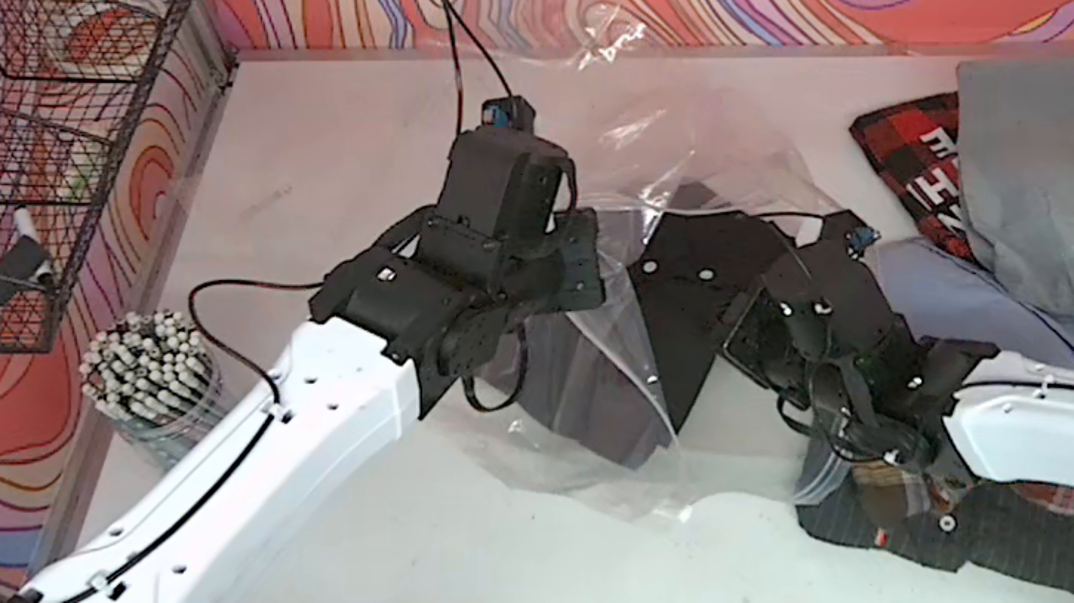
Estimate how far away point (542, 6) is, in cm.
122.1
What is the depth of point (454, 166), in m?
0.609
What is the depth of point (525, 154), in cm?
60.7
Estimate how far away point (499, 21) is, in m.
1.233
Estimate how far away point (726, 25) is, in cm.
125.3
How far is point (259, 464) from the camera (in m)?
0.481
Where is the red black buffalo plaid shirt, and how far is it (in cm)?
(916, 148), 108.8 cm
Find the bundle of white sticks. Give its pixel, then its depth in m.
(154, 366), 0.769 m
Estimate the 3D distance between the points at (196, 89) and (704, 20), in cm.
58.7
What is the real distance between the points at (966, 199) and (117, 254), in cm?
82.4
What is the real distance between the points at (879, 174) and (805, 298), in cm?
46.4
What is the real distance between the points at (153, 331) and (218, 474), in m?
0.376
